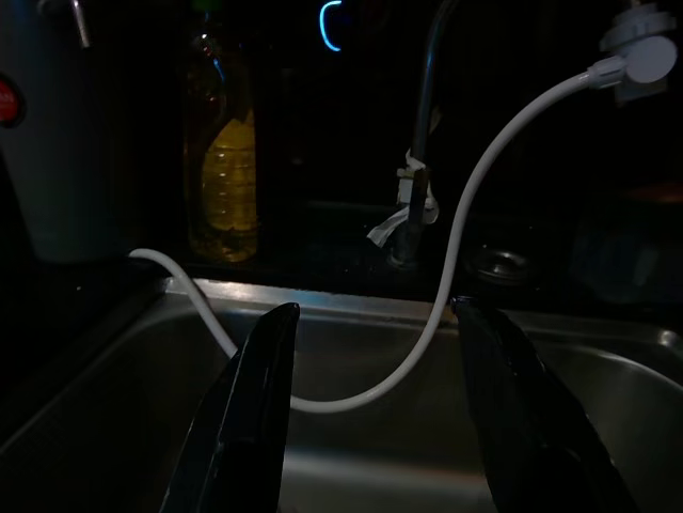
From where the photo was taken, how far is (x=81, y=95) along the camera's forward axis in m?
0.381

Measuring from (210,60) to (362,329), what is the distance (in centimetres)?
29.3

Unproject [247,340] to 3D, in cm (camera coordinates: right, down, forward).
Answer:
(-1.9, 1.9, 8.8)

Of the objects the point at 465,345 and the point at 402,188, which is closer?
the point at 465,345

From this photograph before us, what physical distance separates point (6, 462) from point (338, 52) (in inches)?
16.85

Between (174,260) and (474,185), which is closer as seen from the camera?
(474,185)

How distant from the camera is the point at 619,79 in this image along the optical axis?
0.287 m

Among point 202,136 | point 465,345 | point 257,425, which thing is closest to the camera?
point 257,425

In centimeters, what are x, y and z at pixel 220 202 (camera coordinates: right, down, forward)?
(-12.8, -4.5, 45.8)

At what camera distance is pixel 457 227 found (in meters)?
0.393

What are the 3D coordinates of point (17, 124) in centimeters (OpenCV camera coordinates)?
(-28.1, -10.4, 37.4)

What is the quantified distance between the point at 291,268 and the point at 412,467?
0.806 ft

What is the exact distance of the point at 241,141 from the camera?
1.414 feet

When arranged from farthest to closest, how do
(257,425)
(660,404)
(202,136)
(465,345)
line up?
(202,136) > (660,404) > (465,345) > (257,425)

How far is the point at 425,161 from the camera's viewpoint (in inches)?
16.82

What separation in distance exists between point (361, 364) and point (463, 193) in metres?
0.198

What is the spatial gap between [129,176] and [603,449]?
1.506ft

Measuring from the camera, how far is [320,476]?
44.7 cm

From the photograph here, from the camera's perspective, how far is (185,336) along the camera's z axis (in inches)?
16.40

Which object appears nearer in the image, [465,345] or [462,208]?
[465,345]

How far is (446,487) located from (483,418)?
42.4 cm

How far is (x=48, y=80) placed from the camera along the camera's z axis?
1.202 feet

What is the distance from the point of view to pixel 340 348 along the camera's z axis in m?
0.437
